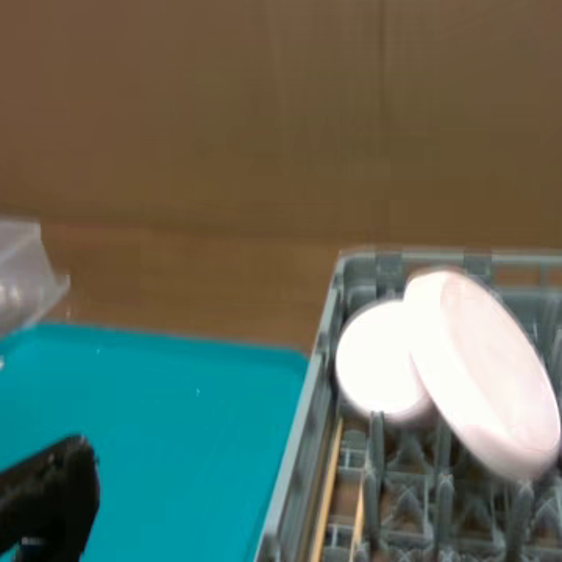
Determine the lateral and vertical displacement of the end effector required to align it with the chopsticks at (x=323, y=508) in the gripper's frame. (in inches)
0.4 inches to the left / 10.5 inches down
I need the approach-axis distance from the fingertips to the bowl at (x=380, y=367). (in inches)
roughly 11.3 inches
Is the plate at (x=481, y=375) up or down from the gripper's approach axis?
down
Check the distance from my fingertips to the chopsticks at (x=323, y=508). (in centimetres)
roughly 34.6 centimetres
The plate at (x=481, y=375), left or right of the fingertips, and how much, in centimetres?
10.4 centimetres to the right
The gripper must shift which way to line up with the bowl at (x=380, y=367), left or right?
right
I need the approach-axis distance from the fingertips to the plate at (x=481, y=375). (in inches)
roughly 9.2 inches
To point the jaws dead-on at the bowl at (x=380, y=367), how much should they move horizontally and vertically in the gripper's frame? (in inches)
1.4 inches to the right / 6.9 inches down
